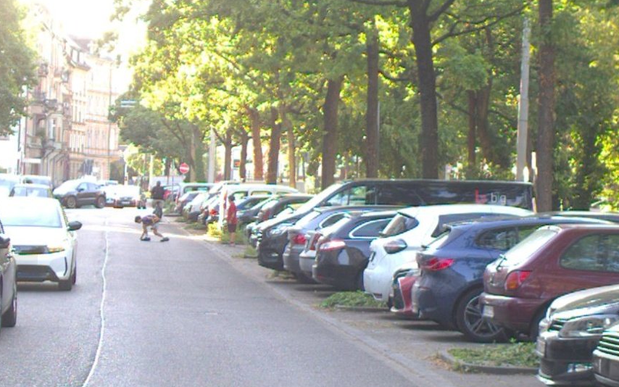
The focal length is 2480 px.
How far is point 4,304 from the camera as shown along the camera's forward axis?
80.0 ft

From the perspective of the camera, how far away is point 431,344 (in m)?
28.0

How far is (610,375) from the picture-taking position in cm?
1671

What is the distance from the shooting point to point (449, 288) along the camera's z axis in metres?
28.6

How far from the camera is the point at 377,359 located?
25357 millimetres

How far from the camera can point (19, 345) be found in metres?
24.6
